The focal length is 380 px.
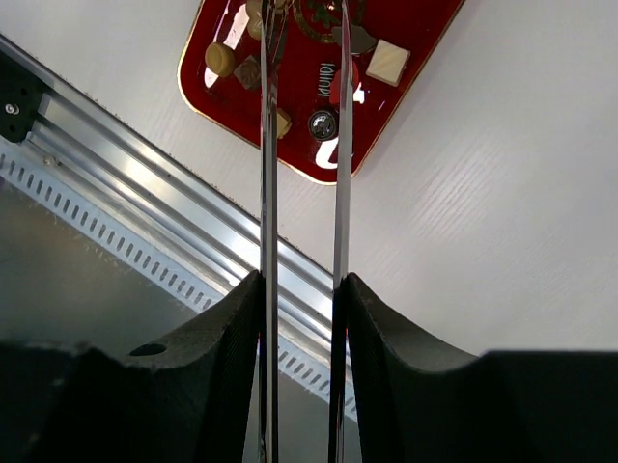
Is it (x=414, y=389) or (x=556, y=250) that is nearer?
(x=414, y=389)

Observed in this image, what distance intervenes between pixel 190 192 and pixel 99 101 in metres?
0.12

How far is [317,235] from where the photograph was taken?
0.35 metres

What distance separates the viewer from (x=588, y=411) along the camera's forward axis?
31mm

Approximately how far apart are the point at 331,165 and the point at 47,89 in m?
0.27

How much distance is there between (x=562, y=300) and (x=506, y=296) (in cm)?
4.7

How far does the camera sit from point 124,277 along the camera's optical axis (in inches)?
15.98

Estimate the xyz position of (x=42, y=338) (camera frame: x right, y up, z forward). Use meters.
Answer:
(-0.330, -0.132, 0.461)

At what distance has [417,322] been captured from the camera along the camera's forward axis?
366 millimetres

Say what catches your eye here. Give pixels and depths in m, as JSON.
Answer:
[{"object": "chocolates", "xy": [388, 61], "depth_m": 0.274}, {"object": "tray", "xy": [425, 19], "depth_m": 0.273}]

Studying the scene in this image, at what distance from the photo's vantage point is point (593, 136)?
0.28 metres

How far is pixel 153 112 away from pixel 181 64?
2.42 inches

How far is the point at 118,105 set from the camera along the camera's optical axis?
0.34 meters

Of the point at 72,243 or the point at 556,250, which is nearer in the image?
the point at 556,250

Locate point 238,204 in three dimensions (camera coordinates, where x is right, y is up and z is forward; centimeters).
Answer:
(-6.7, 2.4, 35.4)

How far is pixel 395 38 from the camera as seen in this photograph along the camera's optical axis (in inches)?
11.04

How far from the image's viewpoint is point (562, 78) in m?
0.27

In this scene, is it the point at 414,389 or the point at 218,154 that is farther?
the point at 218,154
